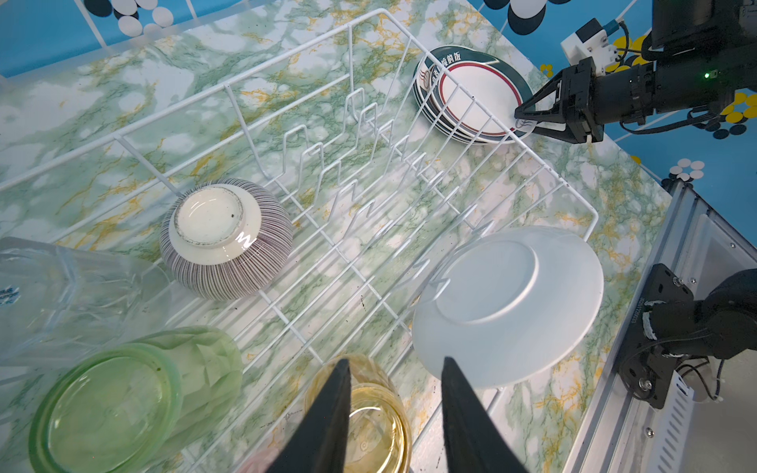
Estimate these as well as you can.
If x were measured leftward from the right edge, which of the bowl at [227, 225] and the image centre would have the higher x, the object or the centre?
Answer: the object
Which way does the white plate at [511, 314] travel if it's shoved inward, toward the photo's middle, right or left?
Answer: left
